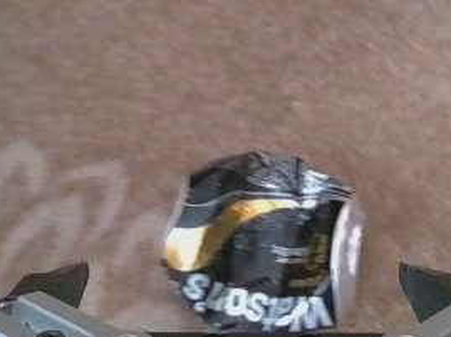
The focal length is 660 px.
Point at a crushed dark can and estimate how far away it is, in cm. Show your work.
Pixel: (264, 242)
Edges: (168, 236), (359, 248)
Apparent span = √((359 − 168)² + (248 − 236)²) = 191 px
True span ≈ 9.4 cm
Distance from the camera = focal length × true span / apparent span = 660 × 9.4 / 191 = 32.5 cm
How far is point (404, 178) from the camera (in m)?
0.39
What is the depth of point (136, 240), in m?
0.37
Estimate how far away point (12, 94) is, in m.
0.43
